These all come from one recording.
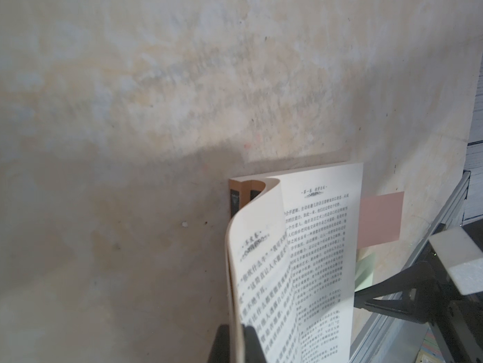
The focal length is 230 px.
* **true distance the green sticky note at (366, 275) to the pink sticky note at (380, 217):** 107 mm
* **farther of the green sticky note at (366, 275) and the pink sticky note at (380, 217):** The green sticky note
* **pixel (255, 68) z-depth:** 144 mm
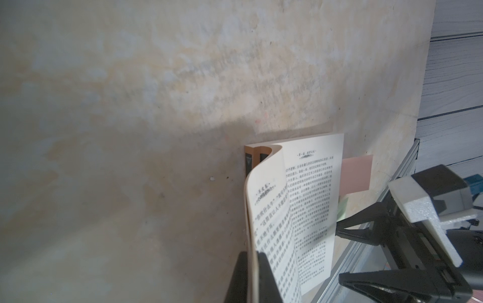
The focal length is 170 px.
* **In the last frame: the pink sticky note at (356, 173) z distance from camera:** 237 mm
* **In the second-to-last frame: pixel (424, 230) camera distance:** 472 mm
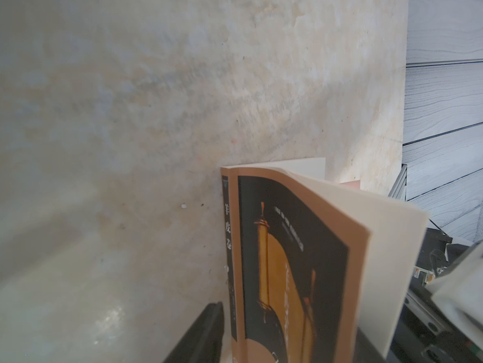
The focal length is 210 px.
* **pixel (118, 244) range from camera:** 124 mm
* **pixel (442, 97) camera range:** 546 mm
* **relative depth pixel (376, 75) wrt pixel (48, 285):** 262 mm
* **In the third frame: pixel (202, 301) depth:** 167 mm
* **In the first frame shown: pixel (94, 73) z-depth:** 91 mm
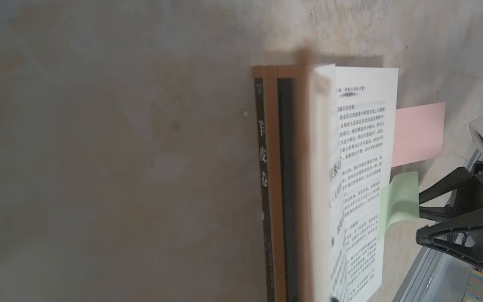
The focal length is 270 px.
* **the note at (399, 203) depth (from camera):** 247 mm
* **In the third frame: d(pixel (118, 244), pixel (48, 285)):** 30 mm
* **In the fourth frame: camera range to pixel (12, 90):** 98 mm
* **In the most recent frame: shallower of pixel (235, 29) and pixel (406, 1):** Pixel (235, 29)
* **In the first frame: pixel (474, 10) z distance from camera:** 405 mm
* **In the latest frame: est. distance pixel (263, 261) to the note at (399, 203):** 162 mm
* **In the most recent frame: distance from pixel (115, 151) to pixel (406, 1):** 258 mm
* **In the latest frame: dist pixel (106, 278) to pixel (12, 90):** 71 mm
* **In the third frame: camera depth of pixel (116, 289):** 126 mm
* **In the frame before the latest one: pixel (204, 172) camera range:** 154 mm
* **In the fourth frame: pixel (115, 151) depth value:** 116 mm
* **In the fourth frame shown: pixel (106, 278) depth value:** 124 mm
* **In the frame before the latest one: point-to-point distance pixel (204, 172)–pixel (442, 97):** 758 mm
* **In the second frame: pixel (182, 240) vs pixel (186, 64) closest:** Pixel (186, 64)
